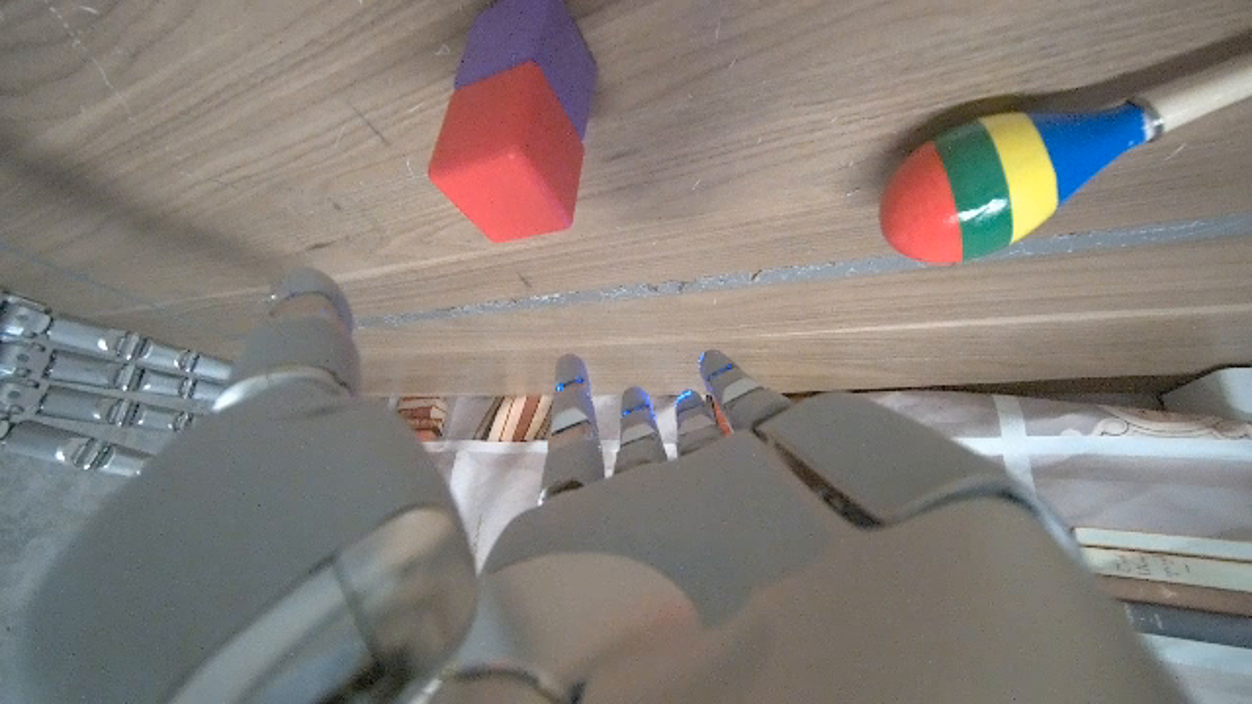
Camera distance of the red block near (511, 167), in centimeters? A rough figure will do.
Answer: 15 cm
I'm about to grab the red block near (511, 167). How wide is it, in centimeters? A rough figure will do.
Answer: 5 cm
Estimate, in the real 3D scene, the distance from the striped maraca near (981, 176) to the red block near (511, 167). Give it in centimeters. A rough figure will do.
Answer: 19 cm
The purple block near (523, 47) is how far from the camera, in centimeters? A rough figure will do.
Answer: 16 cm
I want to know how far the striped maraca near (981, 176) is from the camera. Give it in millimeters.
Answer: 181 mm
